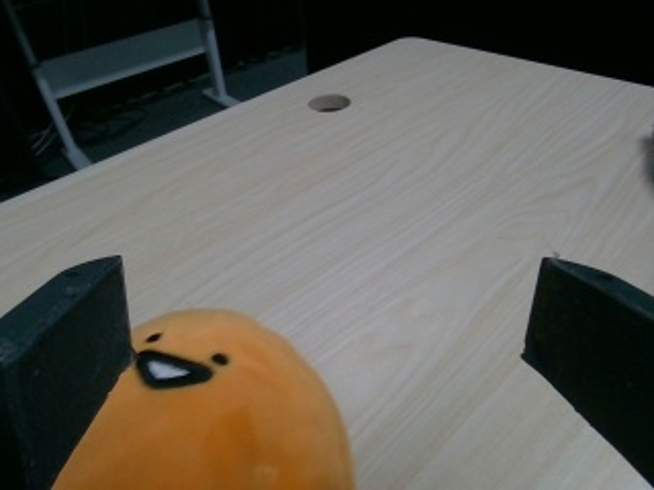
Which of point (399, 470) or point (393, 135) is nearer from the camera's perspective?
point (399, 470)

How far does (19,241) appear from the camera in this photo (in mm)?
354

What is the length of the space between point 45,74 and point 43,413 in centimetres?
214.4

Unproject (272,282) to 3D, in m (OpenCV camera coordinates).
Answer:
(-0.039, 0.027, 0.309)

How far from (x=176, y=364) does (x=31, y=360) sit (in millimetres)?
94

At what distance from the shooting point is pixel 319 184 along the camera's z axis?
39.6 centimetres

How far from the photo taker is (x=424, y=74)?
1.870 feet

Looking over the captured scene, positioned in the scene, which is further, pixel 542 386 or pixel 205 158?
pixel 205 158

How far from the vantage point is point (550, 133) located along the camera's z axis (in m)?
0.444

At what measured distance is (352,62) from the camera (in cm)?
61.9

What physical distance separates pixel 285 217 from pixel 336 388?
160mm

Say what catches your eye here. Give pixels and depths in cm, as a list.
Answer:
- plush toy [211,419]: 13.0 cm

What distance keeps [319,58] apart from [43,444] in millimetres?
1634

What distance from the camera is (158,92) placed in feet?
7.516

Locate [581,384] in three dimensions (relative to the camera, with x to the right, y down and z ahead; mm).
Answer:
(47, 26, 87)

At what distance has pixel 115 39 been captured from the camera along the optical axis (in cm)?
193.2

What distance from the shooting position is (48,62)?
5.681 ft

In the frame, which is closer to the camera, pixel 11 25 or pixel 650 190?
pixel 650 190
